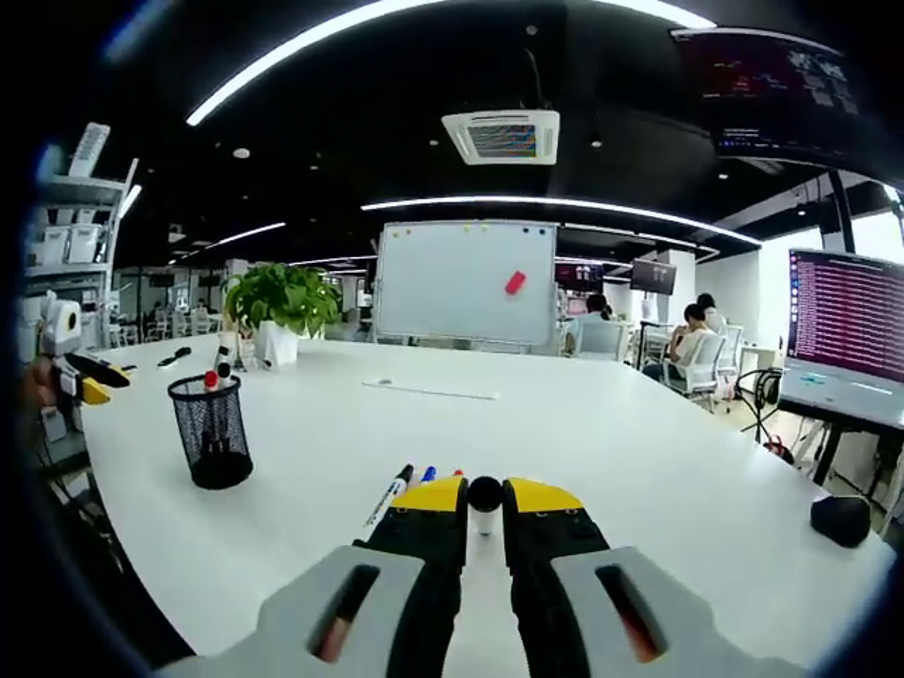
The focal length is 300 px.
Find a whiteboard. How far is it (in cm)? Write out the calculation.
Location: (444, 271)
Opposite edges: (464, 338), (466, 221)
Span in the image = sqrt((466 - 464)^2 + (338 - 221)^2) = 117 px
Real span: about 58.8 cm
Depth = focal length * real span / span in the image = 300 * 58.8 / 117 = 150.8 cm
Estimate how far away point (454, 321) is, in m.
1.458
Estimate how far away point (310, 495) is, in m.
0.220
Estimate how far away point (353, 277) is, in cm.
476.0
